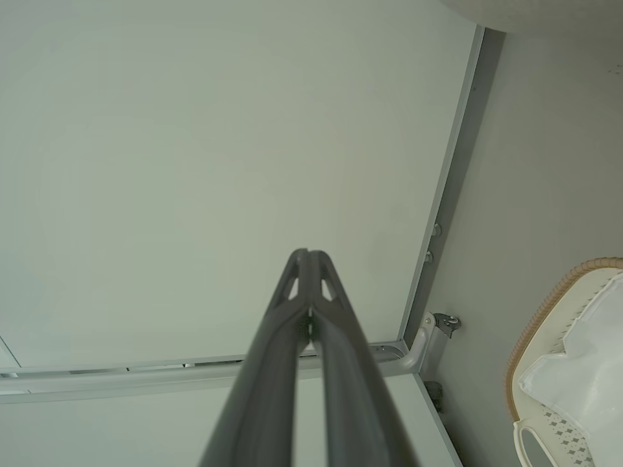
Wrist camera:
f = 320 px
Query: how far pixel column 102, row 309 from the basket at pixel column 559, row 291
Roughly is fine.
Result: 97 centimeters.
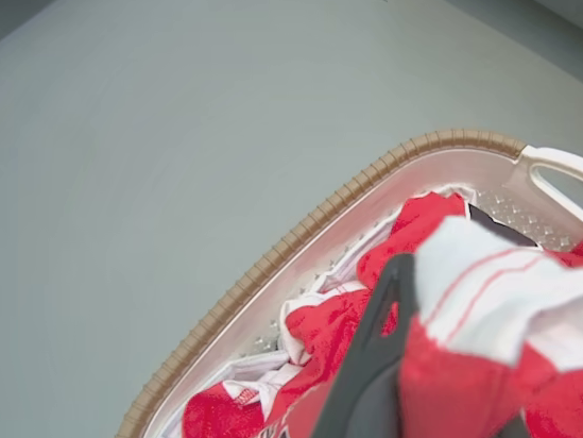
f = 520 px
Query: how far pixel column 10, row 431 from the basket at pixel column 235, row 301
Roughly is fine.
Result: 26 centimeters.
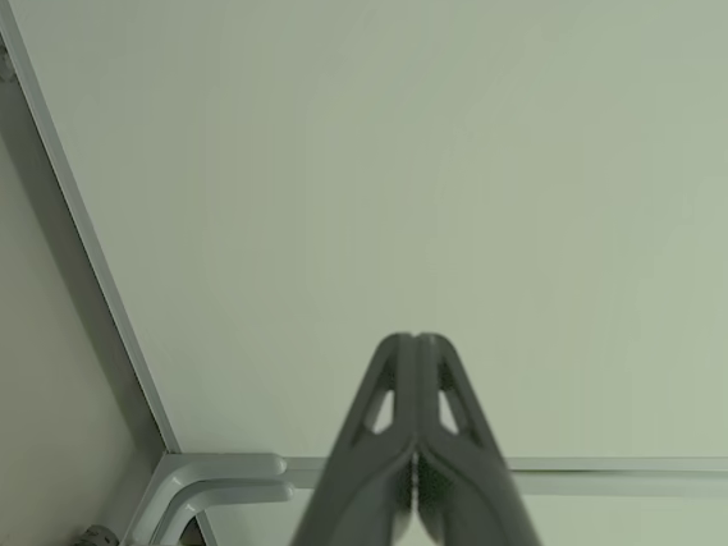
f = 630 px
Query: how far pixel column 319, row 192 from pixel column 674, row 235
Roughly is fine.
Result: 39 centimeters.
